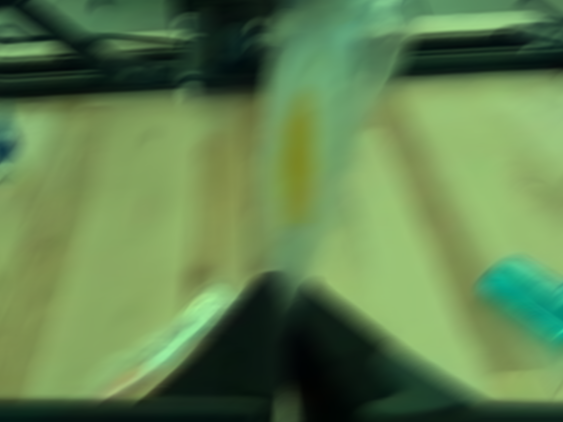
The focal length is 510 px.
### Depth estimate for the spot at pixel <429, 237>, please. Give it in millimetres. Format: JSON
{"result_mm": 392}

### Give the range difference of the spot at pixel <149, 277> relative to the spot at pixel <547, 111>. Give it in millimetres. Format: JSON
{"result_mm": -180}

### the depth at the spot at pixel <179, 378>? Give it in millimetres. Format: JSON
{"result_mm": 63}

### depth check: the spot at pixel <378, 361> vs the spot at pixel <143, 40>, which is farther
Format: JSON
{"result": "spot at pixel <143, 40>"}

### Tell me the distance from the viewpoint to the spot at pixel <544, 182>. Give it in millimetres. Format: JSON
{"result_mm": 446}

